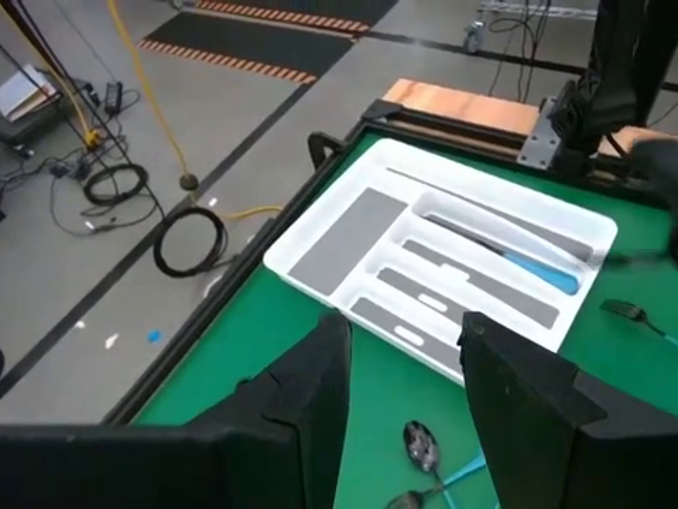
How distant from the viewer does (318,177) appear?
2.553 ft

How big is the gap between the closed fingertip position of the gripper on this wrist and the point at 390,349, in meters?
0.48

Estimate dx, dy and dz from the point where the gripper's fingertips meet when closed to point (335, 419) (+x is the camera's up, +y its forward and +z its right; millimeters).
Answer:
(-10, -24, -17)

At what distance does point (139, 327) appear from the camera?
68.95 inches

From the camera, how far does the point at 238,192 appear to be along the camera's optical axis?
2126 millimetres

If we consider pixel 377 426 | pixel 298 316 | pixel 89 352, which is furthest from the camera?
pixel 89 352

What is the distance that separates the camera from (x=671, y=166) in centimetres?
38.4

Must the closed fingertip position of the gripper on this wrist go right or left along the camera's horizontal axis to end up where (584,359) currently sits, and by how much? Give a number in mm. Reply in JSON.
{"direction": "right", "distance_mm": 277}

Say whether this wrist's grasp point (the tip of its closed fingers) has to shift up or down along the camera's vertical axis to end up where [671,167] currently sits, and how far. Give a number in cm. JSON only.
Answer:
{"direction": "up", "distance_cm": 9.7}

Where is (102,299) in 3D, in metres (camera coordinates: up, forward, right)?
(-0.177, 1.866, -0.938)

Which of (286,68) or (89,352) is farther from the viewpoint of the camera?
(286,68)

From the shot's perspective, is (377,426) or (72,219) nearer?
(377,426)

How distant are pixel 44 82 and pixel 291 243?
2.70 metres

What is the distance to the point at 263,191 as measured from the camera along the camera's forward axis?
2.10m

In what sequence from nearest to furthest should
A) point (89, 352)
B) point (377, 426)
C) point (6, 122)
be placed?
point (377, 426) < point (89, 352) < point (6, 122)

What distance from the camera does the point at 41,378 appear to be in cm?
168.6

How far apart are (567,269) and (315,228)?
36.1 cm

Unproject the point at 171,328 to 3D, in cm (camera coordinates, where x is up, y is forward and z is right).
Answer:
(-27.4, 172.2, -61.5)

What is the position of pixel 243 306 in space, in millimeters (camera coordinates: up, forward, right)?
(-74, 662, -135)

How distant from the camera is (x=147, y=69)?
2996 mm

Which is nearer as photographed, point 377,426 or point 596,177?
point 377,426

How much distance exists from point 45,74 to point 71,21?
1.13 m

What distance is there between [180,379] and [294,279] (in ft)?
0.65

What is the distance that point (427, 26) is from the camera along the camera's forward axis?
2.79m

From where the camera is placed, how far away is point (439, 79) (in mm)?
2414

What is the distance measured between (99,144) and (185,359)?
2312 millimetres

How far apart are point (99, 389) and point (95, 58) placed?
99.68 inches
